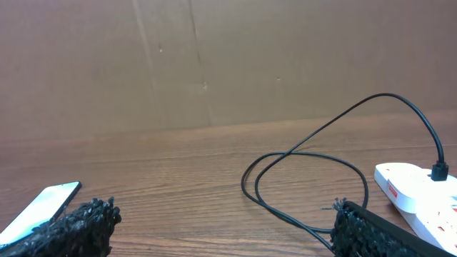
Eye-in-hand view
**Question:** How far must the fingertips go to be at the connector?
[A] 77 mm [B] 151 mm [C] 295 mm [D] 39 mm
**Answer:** C

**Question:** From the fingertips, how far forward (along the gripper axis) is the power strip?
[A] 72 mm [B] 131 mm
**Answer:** B

